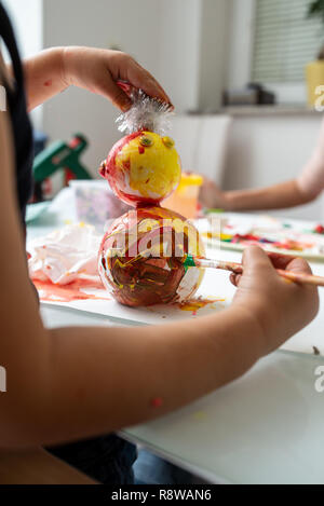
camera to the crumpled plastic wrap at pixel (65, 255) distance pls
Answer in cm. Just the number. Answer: 85.0
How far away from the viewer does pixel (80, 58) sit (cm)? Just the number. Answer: 78.0
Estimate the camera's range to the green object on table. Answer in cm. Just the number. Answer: 153.9
